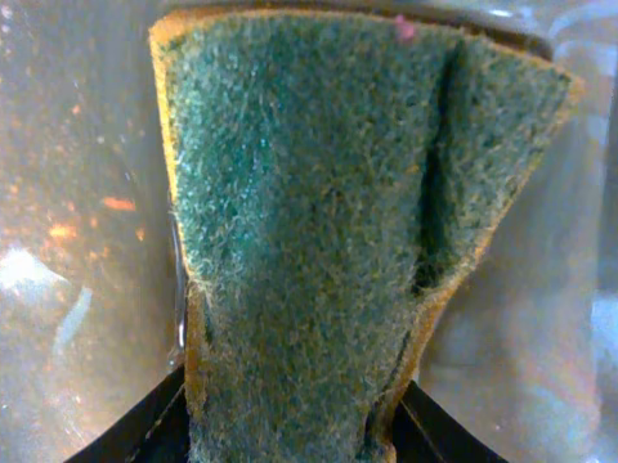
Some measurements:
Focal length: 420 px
[request] need to line the fingers up with the green-and-yellow sponge, which way, left or right?
[reply] Right
[request] Should the gripper go up or down in the onboard camera view so it's aimed squarely at the green-and-yellow sponge?
[reply] Up
